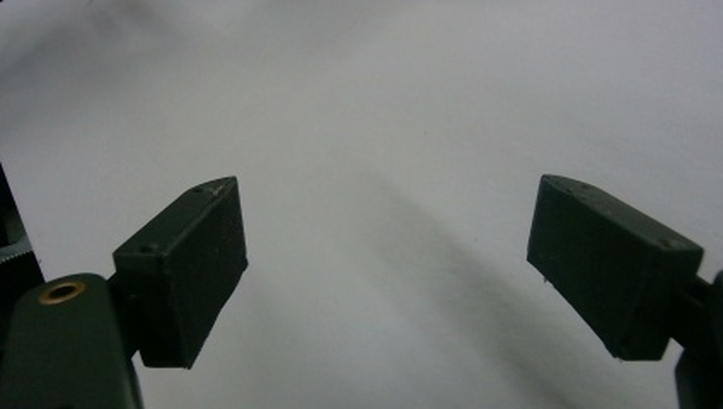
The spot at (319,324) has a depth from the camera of 14.5 cm.
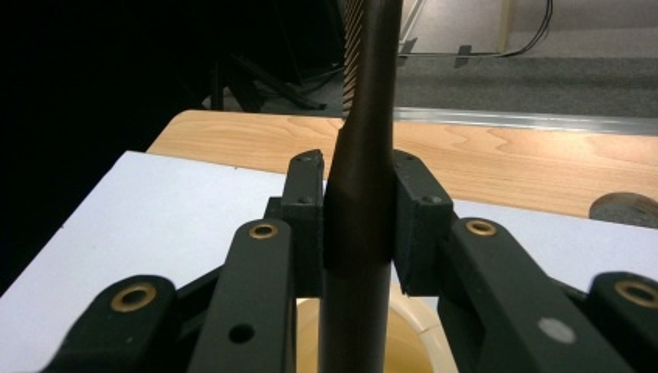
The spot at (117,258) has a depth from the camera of 34.8 cm.
